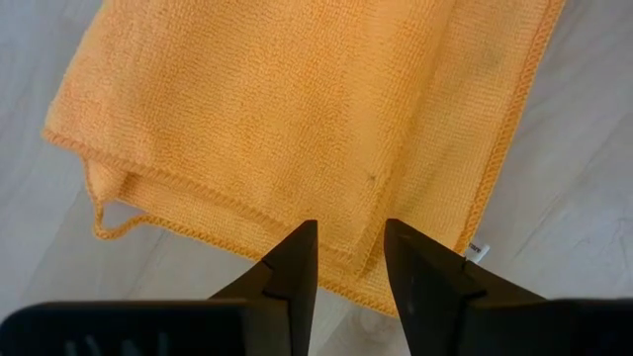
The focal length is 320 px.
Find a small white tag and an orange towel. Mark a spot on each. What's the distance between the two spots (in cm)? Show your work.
Small white tag: at (478, 248), depth ~ 14.2 cm
Orange towel: at (255, 115), depth ~ 14.2 cm
Difference in the image plane ~ 11.5 cm
Depth difference = 14.2 - 14.2 = 0.0 cm
Distance = sqrt(difference in the image plane**2 + depth difference**2) = sqrt(11.5**2 + 0.0**2) = 11.5 cm
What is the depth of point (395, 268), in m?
0.092
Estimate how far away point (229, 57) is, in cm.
13.7
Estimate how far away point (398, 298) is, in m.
0.092
